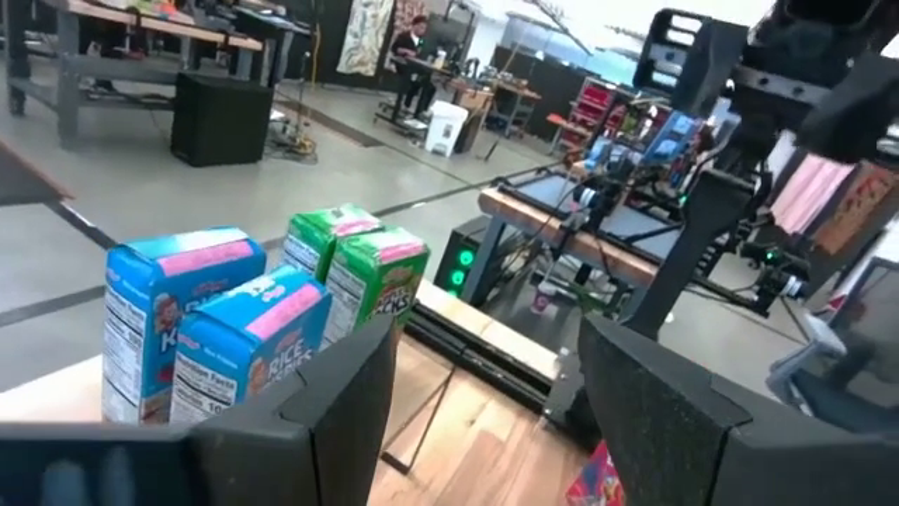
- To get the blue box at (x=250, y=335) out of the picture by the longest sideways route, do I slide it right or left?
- right
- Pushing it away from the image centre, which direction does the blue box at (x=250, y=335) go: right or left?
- left
